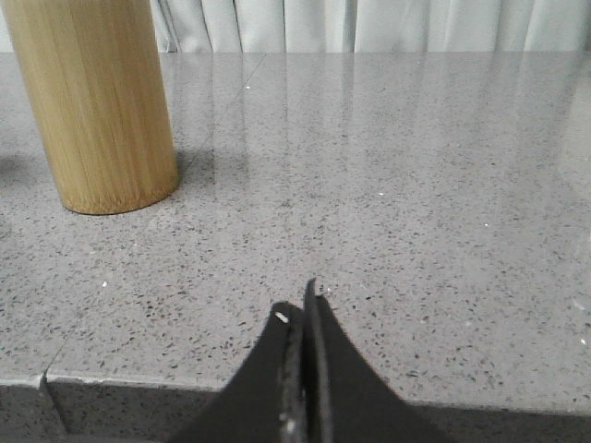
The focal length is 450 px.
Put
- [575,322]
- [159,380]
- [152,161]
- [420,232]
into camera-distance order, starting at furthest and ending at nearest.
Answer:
[152,161], [420,232], [575,322], [159,380]

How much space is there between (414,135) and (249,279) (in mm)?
240

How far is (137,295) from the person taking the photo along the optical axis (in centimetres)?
22.8

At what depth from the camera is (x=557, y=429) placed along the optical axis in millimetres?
171

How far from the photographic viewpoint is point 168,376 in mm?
185

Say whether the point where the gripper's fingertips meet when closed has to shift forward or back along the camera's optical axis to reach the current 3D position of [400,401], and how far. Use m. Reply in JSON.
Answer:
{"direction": "back", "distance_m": 0.046}

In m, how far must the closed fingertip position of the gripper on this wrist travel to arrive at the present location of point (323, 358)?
0.033

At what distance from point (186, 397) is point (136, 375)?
0.075ft

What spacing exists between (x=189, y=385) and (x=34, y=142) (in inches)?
12.95

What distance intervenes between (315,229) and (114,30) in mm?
159

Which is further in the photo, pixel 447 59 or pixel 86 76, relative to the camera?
pixel 447 59

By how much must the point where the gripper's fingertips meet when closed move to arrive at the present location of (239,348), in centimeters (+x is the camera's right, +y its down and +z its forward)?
(-2.6, 2.7, 8.0)

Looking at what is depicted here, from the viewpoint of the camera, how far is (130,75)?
0.870ft

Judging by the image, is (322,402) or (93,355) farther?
(93,355)

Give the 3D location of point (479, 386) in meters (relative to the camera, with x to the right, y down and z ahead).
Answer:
(0.073, 0.068, 0.178)

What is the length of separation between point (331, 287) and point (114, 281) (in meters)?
0.113

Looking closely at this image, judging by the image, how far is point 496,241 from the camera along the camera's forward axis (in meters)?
0.263

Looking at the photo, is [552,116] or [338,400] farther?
[552,116]

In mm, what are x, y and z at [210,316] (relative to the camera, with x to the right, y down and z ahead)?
(-39, 50, 215)

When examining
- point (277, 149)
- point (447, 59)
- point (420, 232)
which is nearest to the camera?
point (420, 232)

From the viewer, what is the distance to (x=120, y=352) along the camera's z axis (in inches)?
7.76

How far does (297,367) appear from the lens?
0.089 meters

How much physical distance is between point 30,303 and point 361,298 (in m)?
0.163

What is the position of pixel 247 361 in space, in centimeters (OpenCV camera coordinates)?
(-0.8, 2.8, 8.5)

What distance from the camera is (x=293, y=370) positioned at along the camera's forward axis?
0.272ft

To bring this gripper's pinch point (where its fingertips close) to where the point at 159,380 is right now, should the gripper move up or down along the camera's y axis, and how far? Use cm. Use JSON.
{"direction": "down", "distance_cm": 3.6}

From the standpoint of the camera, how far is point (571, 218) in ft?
0.924
